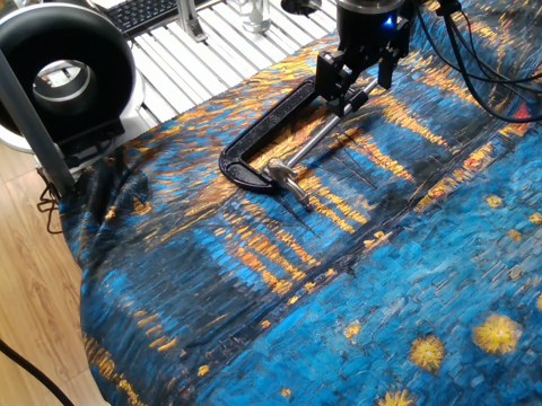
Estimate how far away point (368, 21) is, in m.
0.614
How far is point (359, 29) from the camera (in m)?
0.623
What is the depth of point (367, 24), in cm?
61.6
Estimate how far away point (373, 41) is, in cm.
63.3
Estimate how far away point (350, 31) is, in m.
0.629
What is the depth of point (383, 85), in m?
0.765
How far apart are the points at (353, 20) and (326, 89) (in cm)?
9.3
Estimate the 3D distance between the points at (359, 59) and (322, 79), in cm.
5.4
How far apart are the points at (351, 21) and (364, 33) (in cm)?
2.0
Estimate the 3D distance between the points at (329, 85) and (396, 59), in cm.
13.0
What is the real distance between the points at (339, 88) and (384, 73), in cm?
9.9
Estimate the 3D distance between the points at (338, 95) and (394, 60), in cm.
10.3
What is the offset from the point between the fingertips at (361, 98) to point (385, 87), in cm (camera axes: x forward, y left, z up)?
1.5, -3.5, 1.9
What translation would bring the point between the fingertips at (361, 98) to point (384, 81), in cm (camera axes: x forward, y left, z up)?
1.0, -3.3, 2.7
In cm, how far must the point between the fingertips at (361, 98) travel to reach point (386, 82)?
4.4
